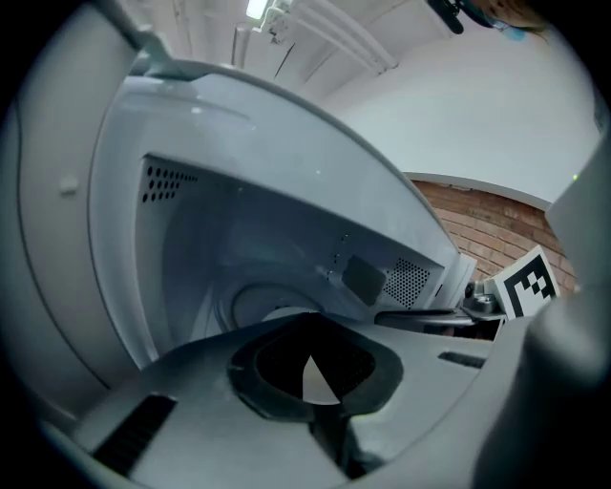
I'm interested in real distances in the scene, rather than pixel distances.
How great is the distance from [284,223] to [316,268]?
15.4 cm

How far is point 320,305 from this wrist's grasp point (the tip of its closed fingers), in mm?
195

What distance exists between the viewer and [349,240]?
13.25 inches

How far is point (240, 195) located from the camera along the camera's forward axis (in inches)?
10.45

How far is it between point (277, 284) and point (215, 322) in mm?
153

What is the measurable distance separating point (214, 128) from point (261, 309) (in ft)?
0.78

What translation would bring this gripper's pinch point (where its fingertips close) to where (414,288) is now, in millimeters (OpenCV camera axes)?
(157, 17, 73)

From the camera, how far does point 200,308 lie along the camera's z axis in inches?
6.41

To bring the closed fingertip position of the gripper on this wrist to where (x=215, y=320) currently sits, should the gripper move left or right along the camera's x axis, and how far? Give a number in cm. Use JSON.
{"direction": "left", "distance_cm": 12.9}

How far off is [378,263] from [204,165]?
0.28 metres

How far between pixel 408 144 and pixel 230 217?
107.8 centimetres

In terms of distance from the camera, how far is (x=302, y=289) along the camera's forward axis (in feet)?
1.03

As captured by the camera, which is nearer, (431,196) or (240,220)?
(240,220)

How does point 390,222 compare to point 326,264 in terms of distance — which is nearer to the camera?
point 390,222

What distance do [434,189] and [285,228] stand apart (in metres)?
0.91

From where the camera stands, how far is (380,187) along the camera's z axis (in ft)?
0.20

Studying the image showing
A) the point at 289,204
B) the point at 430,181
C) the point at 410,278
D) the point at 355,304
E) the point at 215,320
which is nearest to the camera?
the point at 215,320

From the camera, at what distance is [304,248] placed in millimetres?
373

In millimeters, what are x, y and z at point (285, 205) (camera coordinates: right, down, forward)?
(-45, -82, 314)

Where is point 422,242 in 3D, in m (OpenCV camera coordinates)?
(0.089, 0.000, 0.093)

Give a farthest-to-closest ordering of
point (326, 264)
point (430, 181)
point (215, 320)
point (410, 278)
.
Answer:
point (430, 181) → point (326, 264) → point (410, 278) → point (215, 320)

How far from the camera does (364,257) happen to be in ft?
0.95

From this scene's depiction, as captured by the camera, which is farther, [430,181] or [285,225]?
[430,181]

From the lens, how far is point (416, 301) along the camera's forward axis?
0.576 ft

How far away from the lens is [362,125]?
1073 millimetres

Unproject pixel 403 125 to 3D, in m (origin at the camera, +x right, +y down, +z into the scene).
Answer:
(0.679, -0.818, 0.728)

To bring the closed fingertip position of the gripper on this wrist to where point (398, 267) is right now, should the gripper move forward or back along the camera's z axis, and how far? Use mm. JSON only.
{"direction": "forward", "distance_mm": 106}
